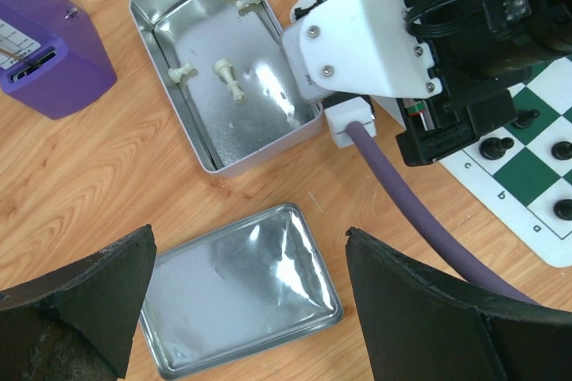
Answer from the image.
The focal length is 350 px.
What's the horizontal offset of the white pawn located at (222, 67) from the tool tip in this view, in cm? 2.9 centimeters to the left
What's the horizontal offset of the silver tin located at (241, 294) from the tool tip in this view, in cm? 1.1 centimeters to the left
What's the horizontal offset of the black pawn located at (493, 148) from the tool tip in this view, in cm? 20.6 centimeters to the right
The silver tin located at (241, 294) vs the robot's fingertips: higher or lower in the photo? lower
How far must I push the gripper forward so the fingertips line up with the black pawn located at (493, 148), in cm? 13.2 centimeters
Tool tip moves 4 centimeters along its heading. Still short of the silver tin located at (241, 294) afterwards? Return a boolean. true
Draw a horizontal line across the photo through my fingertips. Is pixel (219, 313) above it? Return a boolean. false
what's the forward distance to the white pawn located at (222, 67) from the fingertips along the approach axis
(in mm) 224 millimeters
